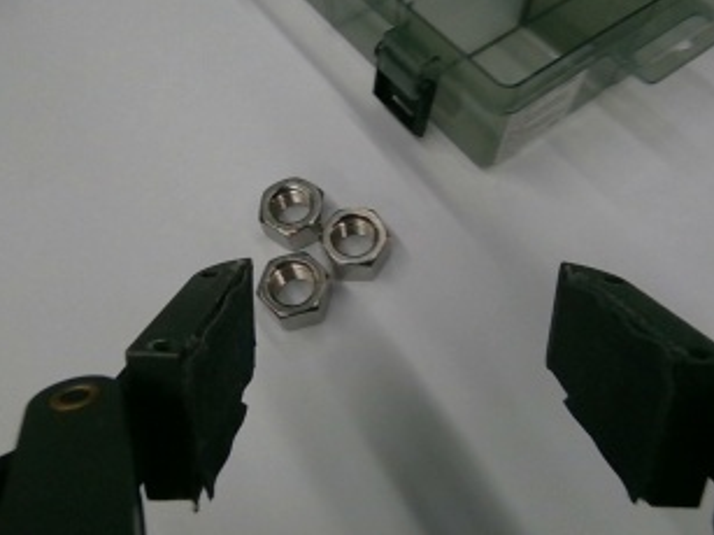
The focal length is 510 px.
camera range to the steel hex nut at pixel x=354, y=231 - 6.8 inches
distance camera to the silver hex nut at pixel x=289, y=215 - 7.1 inches
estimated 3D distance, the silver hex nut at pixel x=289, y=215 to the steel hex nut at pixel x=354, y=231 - 1.0 inches
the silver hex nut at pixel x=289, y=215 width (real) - 0.8 inches
